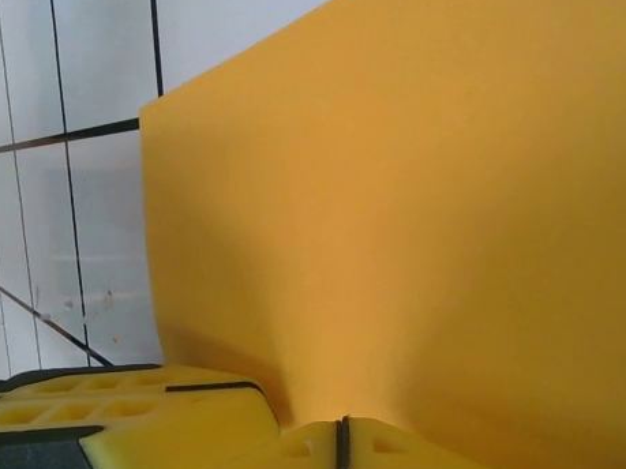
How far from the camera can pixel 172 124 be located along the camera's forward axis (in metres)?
0.166

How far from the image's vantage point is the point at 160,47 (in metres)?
0.167

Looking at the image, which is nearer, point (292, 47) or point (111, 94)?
point (292, 47)

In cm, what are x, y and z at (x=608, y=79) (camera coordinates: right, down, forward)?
(3.9, -2.1, 7.0)

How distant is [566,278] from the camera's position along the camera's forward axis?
7.7 centimetres

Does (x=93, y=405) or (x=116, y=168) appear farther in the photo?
(x=116, y=168)

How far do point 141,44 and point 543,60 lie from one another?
139mm

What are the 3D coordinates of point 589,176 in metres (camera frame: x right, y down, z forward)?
(0.038, -0.008, 0.073)

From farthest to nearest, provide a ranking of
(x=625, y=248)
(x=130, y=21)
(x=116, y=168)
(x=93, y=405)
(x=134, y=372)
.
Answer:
1. (x=116, y=168)
2. (x=130, y=21)
3. (x=134, y=372)
4. (x=93, y=405)
5. (x=625, y=248)

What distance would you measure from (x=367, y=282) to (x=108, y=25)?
147 millimetres

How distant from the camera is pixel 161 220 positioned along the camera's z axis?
18.0 centimetres

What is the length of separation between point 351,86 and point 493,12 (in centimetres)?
3.2

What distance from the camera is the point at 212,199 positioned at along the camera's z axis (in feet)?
0.503

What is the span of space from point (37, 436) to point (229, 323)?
0.199 feet

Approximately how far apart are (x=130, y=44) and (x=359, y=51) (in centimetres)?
11.0

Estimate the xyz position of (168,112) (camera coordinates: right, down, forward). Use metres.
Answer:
(-0.044, -0.037, 0.167)

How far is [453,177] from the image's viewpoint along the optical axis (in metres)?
0.091

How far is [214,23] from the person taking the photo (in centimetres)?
14.2

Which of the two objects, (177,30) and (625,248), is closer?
(625,248)

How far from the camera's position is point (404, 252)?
0.331ft

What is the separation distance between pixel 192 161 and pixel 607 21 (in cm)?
11.6

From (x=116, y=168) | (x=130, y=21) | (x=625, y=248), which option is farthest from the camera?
(x=116, y=168)

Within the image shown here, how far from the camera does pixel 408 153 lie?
0.098 metres
